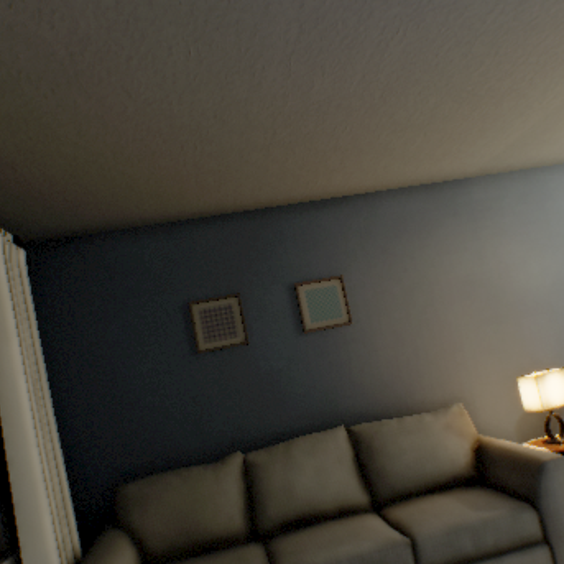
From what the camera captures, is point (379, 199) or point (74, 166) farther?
point (379, 199)

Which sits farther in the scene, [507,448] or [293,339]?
[293,339]

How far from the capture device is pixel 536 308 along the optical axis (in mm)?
3849

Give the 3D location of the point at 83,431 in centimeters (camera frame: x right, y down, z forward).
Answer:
(-126, 96, 329)

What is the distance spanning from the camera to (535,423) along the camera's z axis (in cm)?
369

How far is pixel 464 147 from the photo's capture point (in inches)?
130

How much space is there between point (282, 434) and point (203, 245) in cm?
138

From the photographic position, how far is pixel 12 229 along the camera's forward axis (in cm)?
316

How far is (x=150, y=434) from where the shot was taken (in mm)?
3337

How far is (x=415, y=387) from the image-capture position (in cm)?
362

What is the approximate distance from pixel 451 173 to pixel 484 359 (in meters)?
1.35

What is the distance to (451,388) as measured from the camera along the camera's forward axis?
12.0 ft

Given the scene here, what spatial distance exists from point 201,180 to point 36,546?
1.97 m

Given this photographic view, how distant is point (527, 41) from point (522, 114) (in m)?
0.82

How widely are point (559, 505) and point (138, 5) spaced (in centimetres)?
279

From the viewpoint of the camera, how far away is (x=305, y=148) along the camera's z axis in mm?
2834

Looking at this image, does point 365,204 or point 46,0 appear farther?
point 365,204

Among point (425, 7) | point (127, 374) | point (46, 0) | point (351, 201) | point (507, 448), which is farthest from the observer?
point (351, 201)

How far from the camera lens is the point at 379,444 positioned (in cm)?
311

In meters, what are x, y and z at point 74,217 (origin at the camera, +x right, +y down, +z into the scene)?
(-1.23, -0.37, 3.17)

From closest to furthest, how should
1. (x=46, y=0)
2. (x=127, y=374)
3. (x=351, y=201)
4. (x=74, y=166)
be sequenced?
1. (x=46, y=0)
2. (x=74, y=166)
3. (x=127, y=374)
4. (x=351, y=201)

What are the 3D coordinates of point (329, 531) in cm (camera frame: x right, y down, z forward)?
(25, 131, 265)

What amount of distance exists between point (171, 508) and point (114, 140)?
1.94 m
